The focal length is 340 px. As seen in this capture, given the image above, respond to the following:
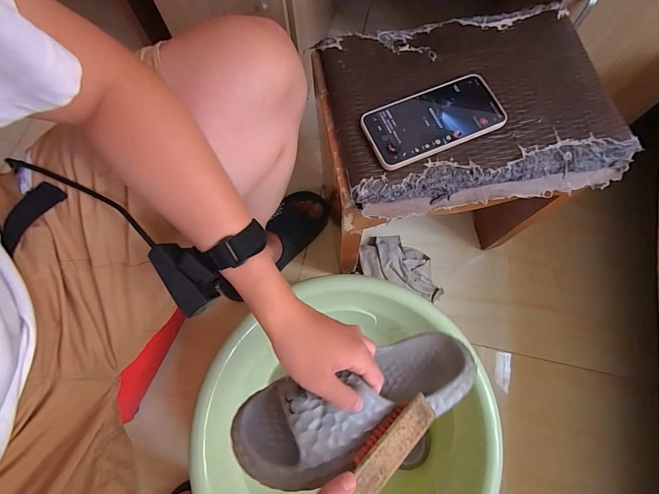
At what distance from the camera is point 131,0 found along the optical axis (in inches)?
31.19

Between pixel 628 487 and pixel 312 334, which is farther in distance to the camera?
pixel 628 487

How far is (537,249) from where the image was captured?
0.793 metres

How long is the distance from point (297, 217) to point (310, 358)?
0.511 metres

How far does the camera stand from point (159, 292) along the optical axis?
0.410 metres

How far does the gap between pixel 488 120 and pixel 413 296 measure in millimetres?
310

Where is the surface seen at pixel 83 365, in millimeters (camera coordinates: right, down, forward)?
(-256, 124, 366)

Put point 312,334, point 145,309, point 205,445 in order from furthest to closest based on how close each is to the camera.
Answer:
point 205,445, point 145,309, point 312,334

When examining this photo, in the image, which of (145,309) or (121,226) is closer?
(121,226)

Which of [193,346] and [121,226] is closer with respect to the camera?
[121,226]

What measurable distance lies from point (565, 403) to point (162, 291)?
0.799 m

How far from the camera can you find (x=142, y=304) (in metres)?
0.404

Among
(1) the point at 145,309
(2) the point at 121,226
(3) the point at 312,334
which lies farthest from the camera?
(1) the point at 145,309

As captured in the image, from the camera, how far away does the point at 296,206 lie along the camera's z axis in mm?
804

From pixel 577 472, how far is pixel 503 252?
18.01 inches

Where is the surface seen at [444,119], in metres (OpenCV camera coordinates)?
(0.141, -0.155, 0.402)

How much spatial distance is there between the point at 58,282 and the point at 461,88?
50.5 centimetres

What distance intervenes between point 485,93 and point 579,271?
597 millimetres

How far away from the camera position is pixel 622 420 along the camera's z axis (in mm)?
677

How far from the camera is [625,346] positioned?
0.726m

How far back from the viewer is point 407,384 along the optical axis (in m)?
0.418

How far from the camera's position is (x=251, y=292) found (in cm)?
31.1

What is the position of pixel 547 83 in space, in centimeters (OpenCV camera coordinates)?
(28.2, -21.1, 42.2)
